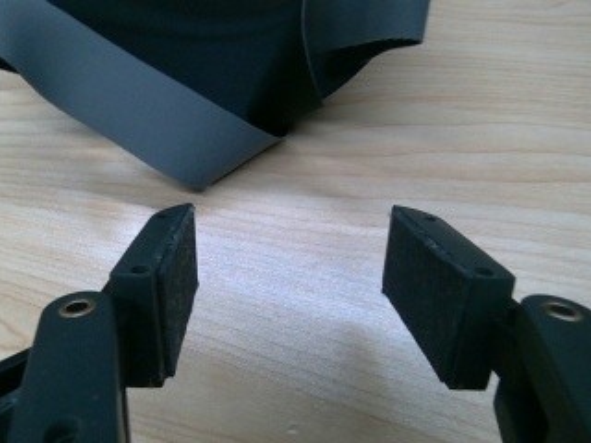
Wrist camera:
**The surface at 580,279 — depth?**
13.8 cm

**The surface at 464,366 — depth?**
7.6 cm

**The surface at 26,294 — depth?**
12.6 cm

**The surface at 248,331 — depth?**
12.3 cm

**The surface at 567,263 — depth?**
14.1 cm

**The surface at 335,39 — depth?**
12.6 cm

